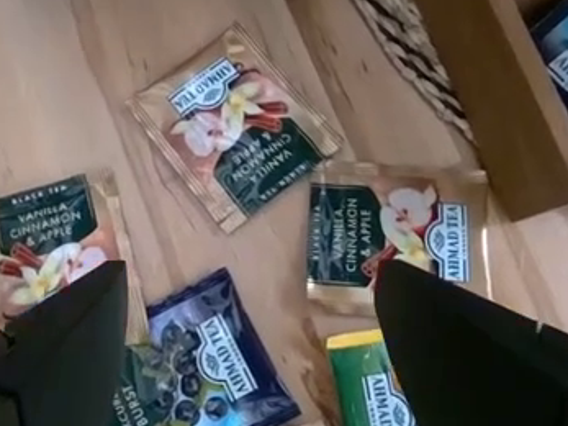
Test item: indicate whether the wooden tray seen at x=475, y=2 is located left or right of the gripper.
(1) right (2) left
(1)
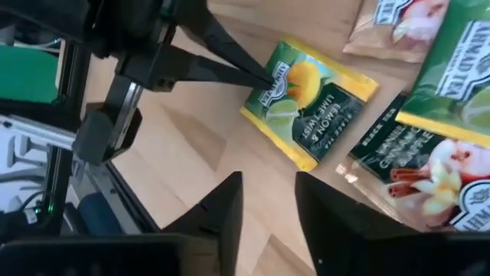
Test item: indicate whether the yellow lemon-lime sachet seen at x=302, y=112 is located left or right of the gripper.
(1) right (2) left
(1)
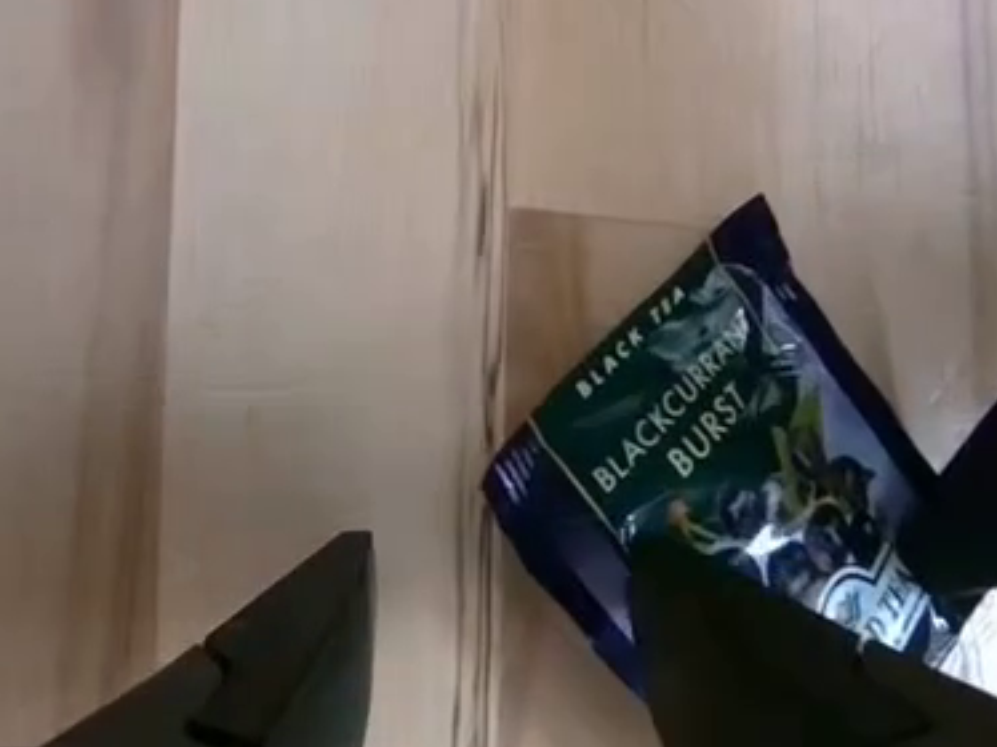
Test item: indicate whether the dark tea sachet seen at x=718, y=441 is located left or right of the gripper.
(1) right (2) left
(1)
